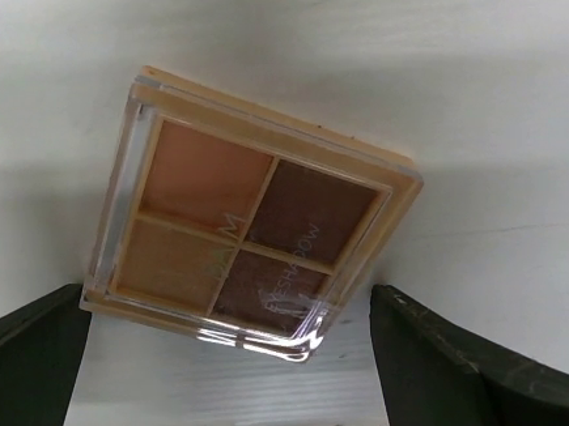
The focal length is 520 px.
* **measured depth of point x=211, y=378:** 17 cm.
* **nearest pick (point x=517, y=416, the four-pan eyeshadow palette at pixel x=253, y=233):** Point x=517, y=416.
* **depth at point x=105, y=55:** 11 cm.
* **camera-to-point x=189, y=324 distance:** 14 cm.
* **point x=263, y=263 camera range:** 13 cm.
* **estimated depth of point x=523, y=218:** 14 cm.
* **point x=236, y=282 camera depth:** 13 cm.
